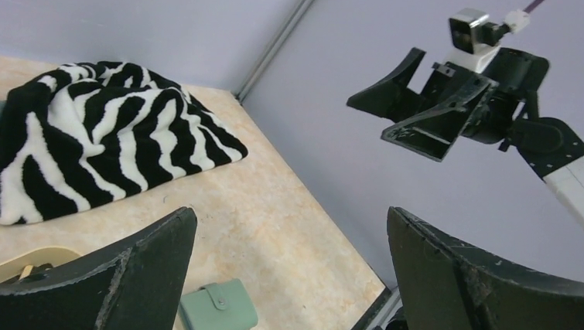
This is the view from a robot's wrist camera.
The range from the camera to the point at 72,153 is 44.0 cm.
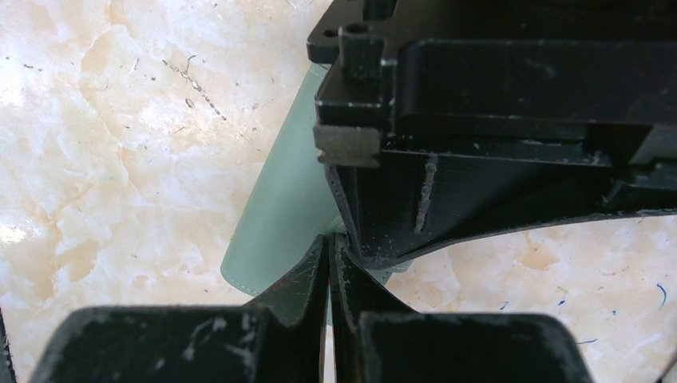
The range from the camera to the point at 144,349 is 3.1 cm.
